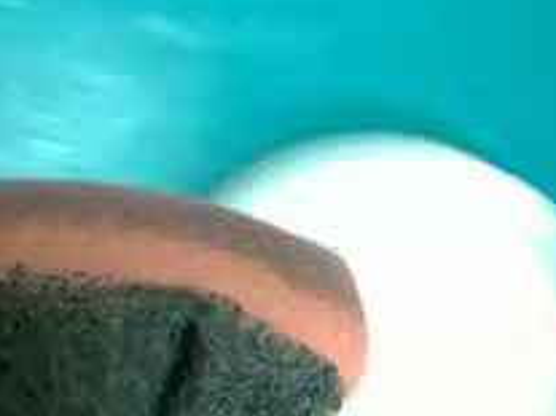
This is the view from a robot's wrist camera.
> Tell me the distance from the camera to pixel (151, 135). Tell me briefly.
The depth is 10.3 inches.
> Range to pixel (543, 55)? Tell me briefly.
It's roughly 13.1 inches from the lens.
> Tell me if pixel (181, 28) is farther away than pixel (108, 382).
Yes.
> Judging by depth only, is pixel (186, 84) nearer to the viewer than pixel (73, 382)?
No.
